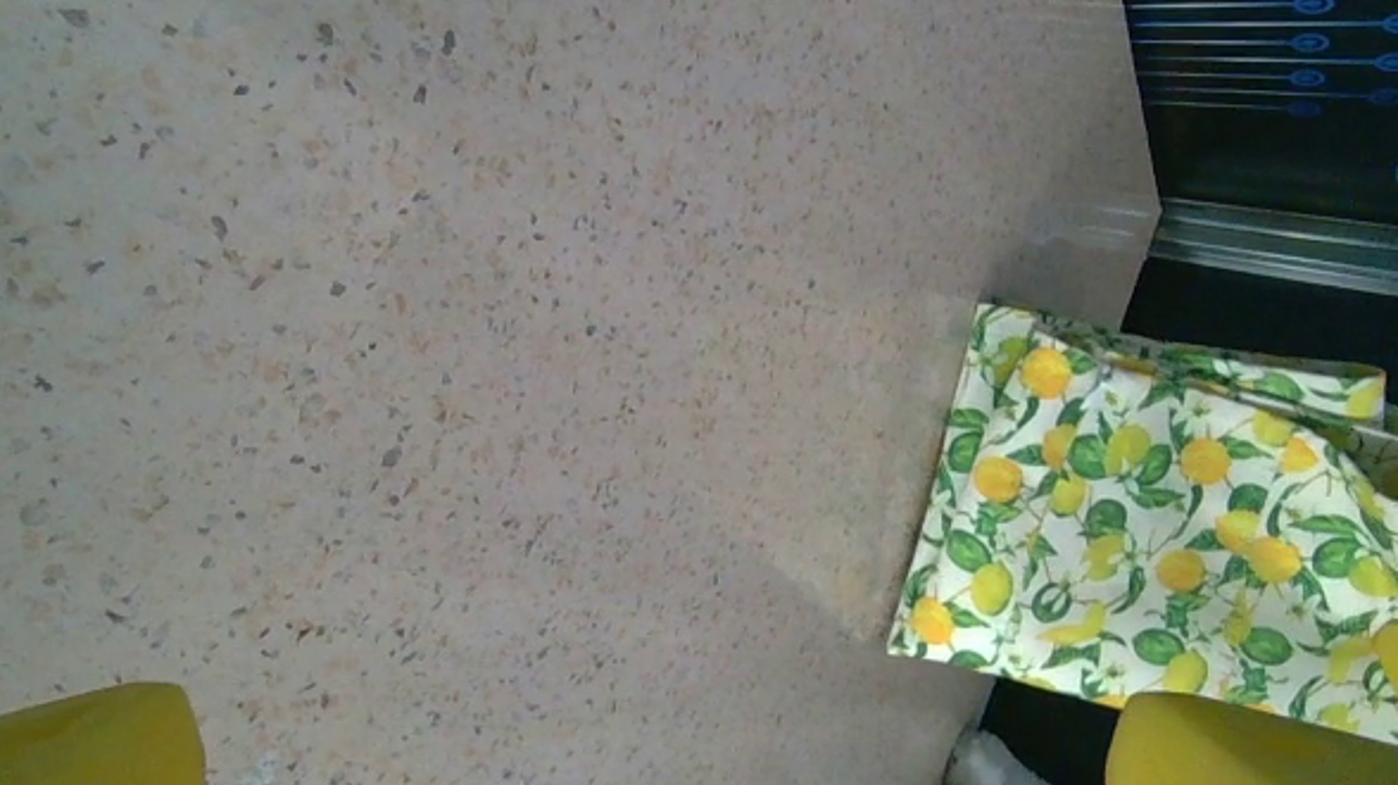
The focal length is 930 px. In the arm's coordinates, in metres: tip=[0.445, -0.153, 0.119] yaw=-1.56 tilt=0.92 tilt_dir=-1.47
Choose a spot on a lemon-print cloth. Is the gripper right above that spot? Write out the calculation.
Lemon-print cloth: pixel (1163, 517)
Going straight down, the gripper lands at: (149, 454)
Offset right in the picture ≈ 0.391 m
Offset up in the picture ≈ -0.153 m
Picture right, in the arm's axes = (cos(yaw), sin(yaw)) = (cos(-1.56), sin(-1.56)) = (0.011, -1.000)
Picture up, in the arm's axes = (-sin(yaw), cos(yaw)) = (1.000, 0.011)
Move = offset right × picture right + offset up × picture up = 0.391 × (0.011, -1.000) + (-0.153) × (1.000, 0.011) = (-0.149, -0.393) m
Goal = tip + move = (0.445, -0.153) + (-0.149, -0.393) = (0.296, -0.546) m
Distance to move = √((-0.149)² + (-0.393)²) = 0.420 m
Lined up (within 0.02 m)? 0.420 ≥ 0.02, so no
